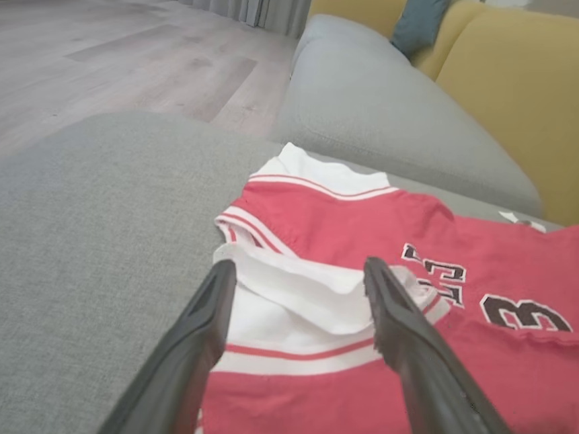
The grey cushion at pixel column 35, row 226 is at a depth of 0.223m.
For the garment at pixel column 339, row 220 versus the surface at column 95, row 23, closer to the camera is the garment at pixel column 339, row 220.
Relative to the camera, the surface at column 161, row 195 sits at a depth of 0.275m.
Between the surface at column 375, row 27 and the surface at column 26, row 27, the greater distance from the camera belongs to the surface at column 375, row 27.
Relative to the camera, the surface at column 568, row 346 sits at a depth of 0.222m.
Of the pair the surface at column 403, row 151 and the surface at column 55, row 35, the one farther out is the surface at column 55, row 35.
The direct distance between the surface at column 161, row 195 and the grey cushion at pixel column 35, row 226 works out to 0.088m.
